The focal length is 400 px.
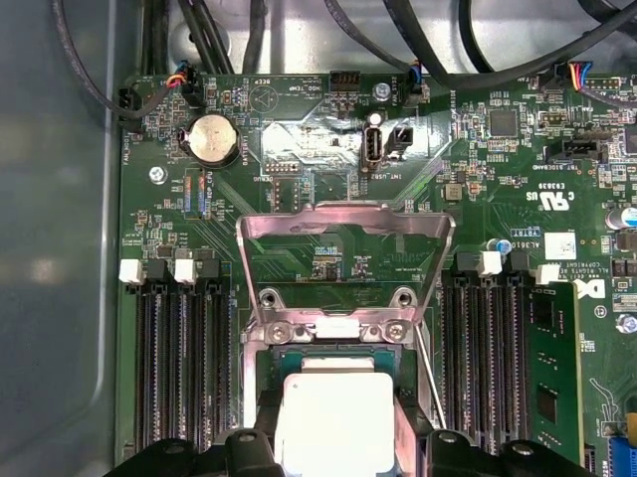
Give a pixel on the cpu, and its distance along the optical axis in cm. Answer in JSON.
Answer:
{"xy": [333, 418], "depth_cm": 15.1}

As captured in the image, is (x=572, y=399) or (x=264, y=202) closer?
(x=572, y=399)

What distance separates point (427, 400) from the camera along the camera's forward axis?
0.521ft

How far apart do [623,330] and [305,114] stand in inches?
6.33

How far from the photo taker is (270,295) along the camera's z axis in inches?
6.40

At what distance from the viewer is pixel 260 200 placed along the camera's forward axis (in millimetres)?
166

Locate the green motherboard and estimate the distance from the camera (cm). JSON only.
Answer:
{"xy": [300, 139], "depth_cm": 16.7}

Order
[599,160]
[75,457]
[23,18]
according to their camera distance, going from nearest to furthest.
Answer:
[23,18] < [75,457] < [599,160]

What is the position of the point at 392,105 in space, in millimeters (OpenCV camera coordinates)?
(33, -59, 168)

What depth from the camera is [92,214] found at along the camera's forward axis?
0.150m

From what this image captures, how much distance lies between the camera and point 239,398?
0.159 meters

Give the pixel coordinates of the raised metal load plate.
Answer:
[343, 214]

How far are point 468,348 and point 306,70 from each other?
0.142 metres

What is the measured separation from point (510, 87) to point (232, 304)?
0.150 meters

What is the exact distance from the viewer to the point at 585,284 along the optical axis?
0.164 metres

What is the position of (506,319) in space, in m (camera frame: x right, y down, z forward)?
(0.076, 0.031, 0.158)

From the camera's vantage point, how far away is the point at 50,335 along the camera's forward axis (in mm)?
125

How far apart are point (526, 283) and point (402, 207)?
57 mm

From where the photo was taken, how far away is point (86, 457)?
0.143 meters

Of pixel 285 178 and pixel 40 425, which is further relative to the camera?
pixel 285 178
